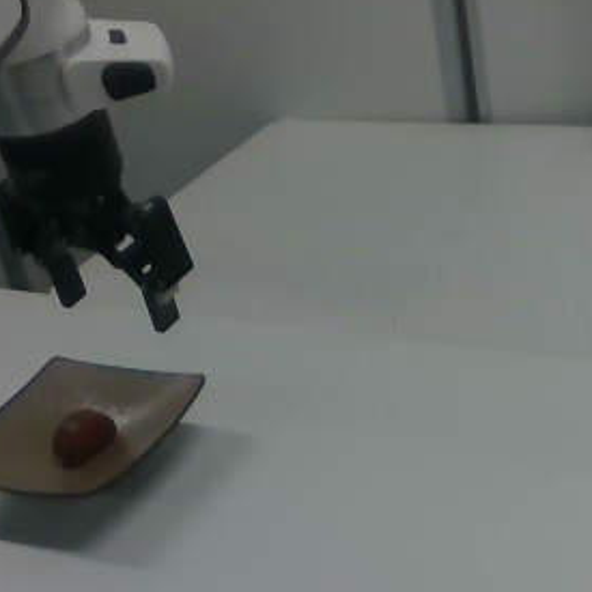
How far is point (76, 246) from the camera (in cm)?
91.5
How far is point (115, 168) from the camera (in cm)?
87.0
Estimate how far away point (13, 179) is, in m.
0.861
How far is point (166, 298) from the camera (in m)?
0.912
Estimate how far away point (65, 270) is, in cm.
96.4
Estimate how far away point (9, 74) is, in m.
0.791
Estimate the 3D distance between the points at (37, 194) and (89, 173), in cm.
3.7
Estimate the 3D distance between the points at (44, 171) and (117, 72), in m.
0.081
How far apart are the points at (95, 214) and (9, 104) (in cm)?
10.1
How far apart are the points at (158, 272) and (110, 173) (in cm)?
7.2
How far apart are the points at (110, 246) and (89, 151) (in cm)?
7.0
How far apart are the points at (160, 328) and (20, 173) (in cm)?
14.6
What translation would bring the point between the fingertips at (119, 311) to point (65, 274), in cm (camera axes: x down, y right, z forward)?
-2.7, -4.1, 0.6
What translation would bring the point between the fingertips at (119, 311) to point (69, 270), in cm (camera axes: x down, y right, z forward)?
-3.1, -3.8, 0.9
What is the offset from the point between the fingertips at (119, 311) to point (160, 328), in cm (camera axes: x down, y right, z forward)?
1.5, 3.5, -3.4
